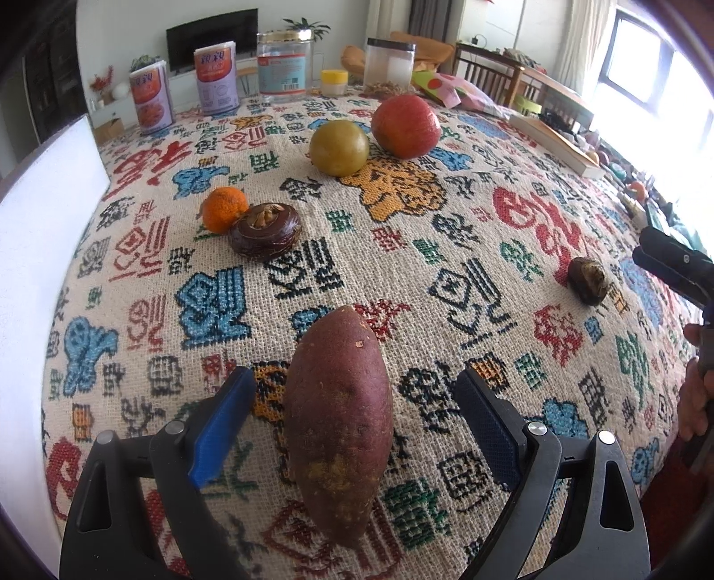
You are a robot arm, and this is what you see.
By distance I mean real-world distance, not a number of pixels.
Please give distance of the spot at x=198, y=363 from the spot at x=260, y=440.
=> 4.9 cm
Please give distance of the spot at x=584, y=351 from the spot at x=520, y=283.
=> 7.0 cm
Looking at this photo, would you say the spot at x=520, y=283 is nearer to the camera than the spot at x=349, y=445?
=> no
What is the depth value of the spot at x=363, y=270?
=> 16.0 cm
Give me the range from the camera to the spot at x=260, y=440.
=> 10.2 cm
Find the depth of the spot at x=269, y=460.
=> 9.7 cm
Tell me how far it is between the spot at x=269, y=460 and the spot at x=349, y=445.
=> 4.7 cm
